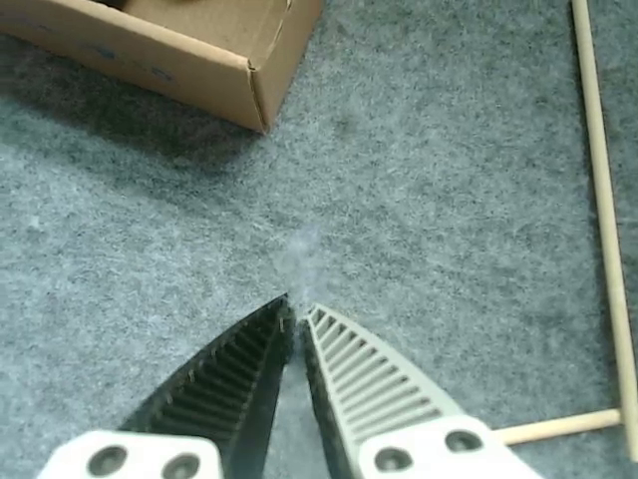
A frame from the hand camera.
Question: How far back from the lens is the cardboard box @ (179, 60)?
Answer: 14.7 cm

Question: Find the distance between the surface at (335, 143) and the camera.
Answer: 18.8 cm

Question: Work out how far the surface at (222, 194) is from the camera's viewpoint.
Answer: 18.4 cm

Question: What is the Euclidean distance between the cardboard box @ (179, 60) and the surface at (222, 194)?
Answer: 5.5 cm

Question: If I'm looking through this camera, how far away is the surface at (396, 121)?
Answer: 19.0 cm

